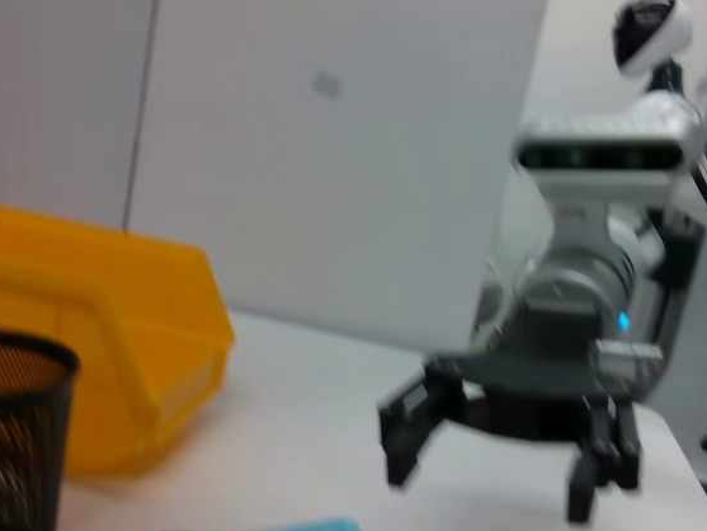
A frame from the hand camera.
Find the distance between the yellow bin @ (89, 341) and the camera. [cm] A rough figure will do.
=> 42 centimetres
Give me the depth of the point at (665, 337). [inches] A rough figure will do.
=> 75 inches
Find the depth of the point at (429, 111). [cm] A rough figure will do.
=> 80 centimetres
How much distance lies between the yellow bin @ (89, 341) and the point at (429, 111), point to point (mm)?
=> 487 millimetres
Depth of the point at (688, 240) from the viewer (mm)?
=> 1850 millimetres
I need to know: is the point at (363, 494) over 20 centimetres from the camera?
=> yes
